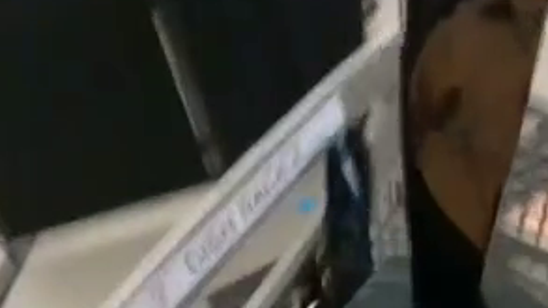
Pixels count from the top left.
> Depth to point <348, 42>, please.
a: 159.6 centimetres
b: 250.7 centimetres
a
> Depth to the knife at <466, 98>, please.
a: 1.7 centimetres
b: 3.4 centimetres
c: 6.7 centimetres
c
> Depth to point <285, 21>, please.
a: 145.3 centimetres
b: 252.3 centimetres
a
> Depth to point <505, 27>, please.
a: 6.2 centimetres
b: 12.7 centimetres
a
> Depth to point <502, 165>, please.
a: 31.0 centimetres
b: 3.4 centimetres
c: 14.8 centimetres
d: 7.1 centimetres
d
